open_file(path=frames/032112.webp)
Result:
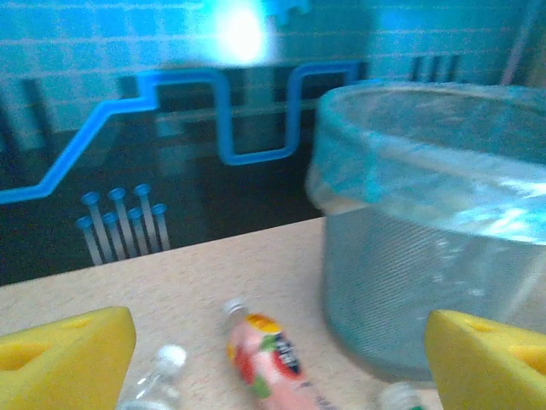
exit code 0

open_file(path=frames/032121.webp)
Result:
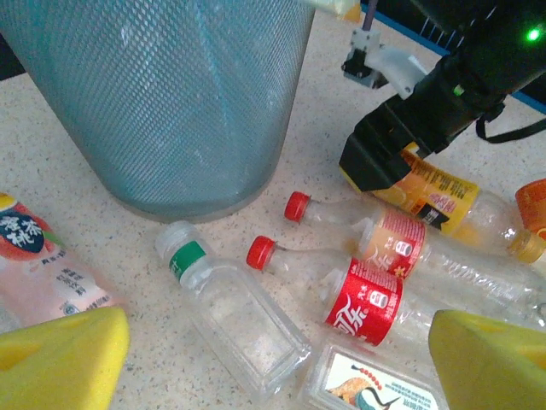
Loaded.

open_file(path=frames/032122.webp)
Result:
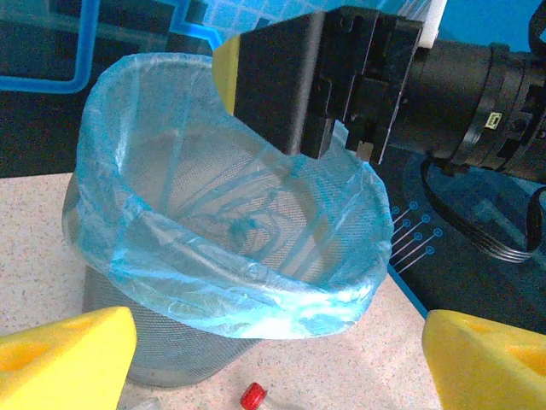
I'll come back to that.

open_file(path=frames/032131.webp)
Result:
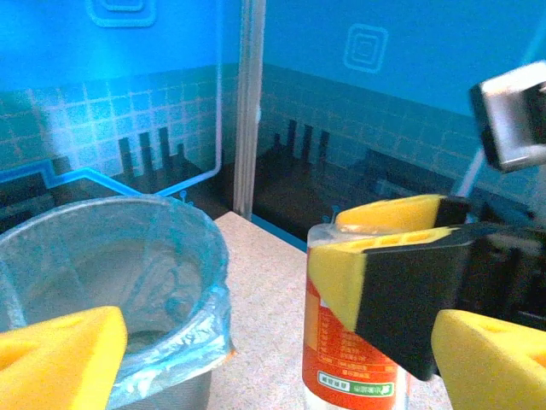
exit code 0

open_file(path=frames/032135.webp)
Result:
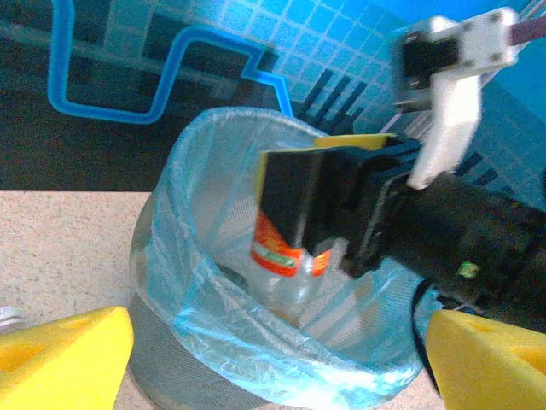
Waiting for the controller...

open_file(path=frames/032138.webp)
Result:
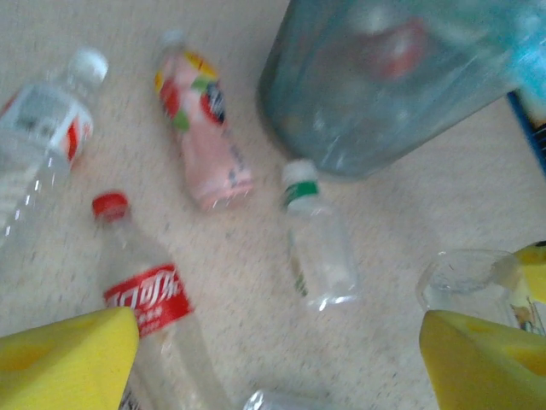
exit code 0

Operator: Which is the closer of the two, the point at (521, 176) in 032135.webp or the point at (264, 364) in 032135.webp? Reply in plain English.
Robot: The point at (264, 364) in 032135.webp sits closer.
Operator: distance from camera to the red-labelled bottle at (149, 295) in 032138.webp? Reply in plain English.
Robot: 255 mm.
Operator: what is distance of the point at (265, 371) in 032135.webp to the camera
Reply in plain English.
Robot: I'd estimate 184 mm.
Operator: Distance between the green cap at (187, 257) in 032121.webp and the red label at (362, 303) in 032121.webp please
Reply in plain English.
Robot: It's about 147 mm.
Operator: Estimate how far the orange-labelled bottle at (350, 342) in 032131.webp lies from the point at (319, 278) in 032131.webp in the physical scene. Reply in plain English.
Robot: Approximately 34 mm.
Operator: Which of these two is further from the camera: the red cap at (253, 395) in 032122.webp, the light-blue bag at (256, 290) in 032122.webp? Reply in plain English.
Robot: The red cap, by depth.
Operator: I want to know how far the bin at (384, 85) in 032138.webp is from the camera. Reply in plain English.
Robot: 282 mm, roughly.
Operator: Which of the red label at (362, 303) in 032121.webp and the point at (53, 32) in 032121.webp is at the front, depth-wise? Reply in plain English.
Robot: The point at (53, 32) in 032121.webp.
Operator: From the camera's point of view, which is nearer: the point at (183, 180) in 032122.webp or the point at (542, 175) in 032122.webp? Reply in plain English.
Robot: Going with the point at (542, 175) in 032122.webp.
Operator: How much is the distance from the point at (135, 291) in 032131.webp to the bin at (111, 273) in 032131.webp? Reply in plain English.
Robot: Somewhere around 51 mm.
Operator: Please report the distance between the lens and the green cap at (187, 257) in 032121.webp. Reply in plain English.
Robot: It's roughly 279 mm from the lens.
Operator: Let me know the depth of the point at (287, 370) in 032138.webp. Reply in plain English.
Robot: Roughly 334 mm.
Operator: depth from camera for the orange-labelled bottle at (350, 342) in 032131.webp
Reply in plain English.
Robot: About 156 mm from the camera.
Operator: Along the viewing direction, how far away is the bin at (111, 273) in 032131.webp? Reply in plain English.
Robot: 497 mm, roughly.
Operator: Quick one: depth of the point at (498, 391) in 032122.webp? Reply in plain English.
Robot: 63 mm, roughly.
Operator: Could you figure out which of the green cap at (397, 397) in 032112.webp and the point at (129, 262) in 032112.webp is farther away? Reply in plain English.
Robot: The point at (129, 262) in 032112.webp is the farther one.
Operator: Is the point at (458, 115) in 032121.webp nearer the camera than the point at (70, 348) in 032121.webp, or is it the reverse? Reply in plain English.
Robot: the point at (70, 348) in 032121.webp
